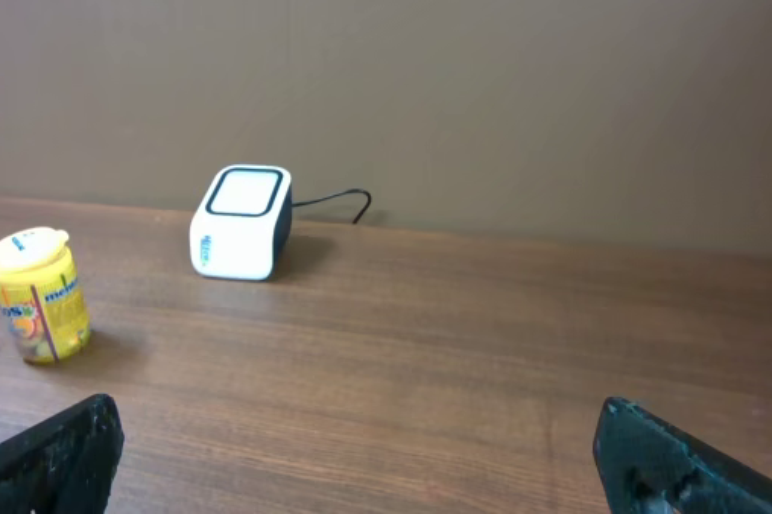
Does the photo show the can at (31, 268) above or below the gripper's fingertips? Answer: In the photo, the can at (31, 268) is above the gripper's fingertips.
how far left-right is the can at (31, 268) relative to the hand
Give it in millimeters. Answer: Should be 244 millimeters to the left.
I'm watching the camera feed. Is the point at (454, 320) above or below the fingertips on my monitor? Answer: The point at (454, 320) appears above the fingertips in the 2D image.
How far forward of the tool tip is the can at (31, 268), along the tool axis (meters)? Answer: 0.247 meters more.
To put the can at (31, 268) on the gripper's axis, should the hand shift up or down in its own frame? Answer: You'd move down.
